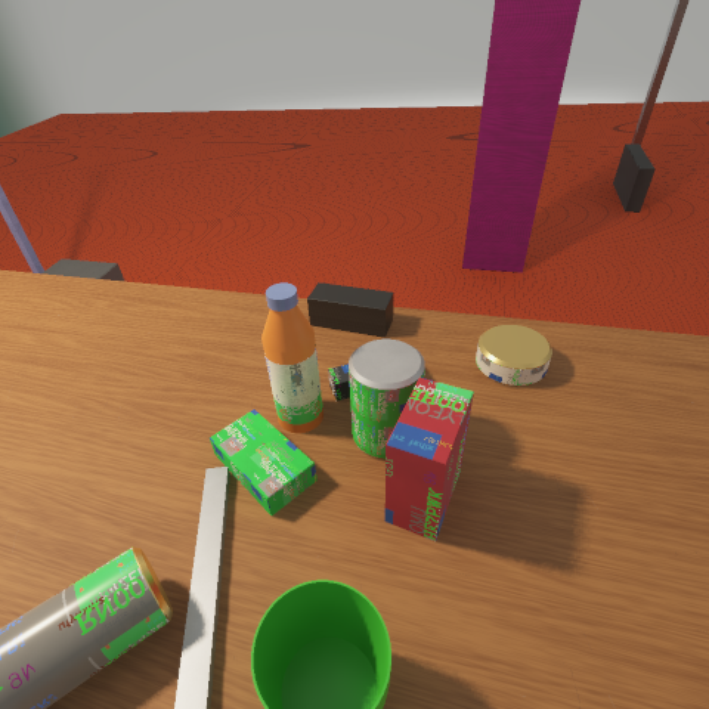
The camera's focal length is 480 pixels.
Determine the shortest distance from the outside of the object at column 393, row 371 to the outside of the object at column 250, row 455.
About 2.3 inches
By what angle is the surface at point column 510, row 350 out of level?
About 0°
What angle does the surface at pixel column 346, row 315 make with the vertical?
About 0°
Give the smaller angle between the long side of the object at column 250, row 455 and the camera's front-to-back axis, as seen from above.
About 43°
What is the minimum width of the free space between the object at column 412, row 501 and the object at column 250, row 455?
About 3.2 inches
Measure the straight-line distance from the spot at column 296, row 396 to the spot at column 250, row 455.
About 3.0 inches
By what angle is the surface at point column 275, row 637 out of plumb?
About 4°
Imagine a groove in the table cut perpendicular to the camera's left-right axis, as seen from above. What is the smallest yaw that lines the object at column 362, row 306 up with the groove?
About 70°
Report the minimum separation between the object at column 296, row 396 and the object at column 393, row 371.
About 1.5 inches
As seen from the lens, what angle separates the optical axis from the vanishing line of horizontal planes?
About 40°
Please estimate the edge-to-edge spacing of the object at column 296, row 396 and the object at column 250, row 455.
About 0.7 inches
